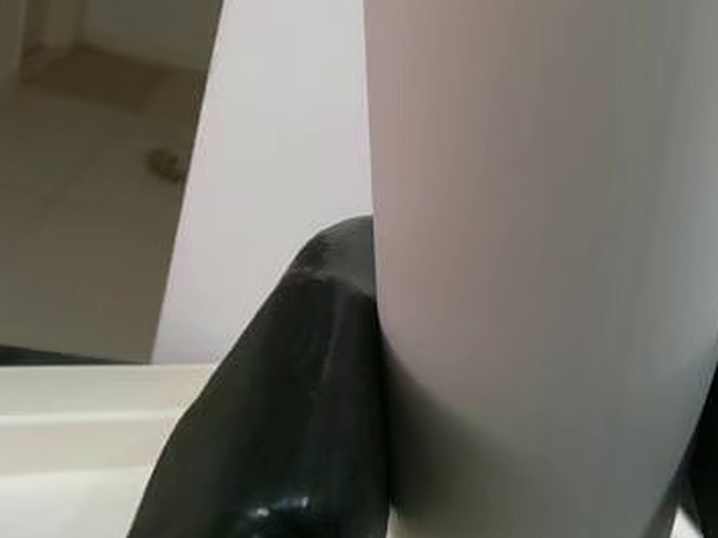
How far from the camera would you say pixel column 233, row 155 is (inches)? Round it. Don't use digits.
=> Twenty inches.
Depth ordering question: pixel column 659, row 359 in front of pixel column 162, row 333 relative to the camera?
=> Yes.
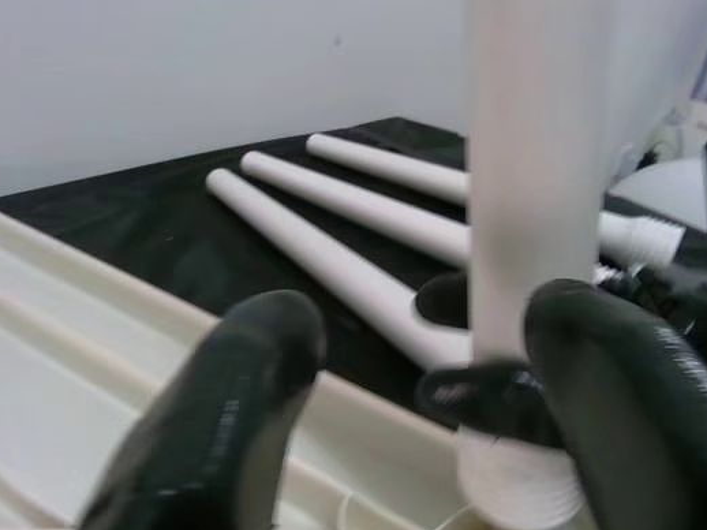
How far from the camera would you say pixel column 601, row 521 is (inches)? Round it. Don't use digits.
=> Three inches.
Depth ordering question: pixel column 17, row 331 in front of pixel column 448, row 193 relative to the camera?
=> Yes.
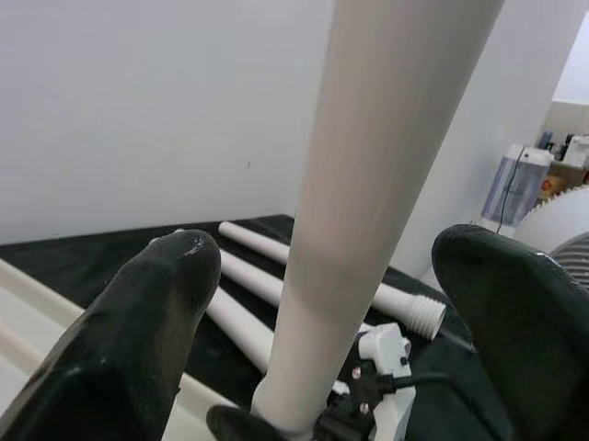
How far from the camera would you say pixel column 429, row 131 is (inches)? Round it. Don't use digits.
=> Four inches.
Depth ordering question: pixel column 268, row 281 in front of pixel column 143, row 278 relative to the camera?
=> No.
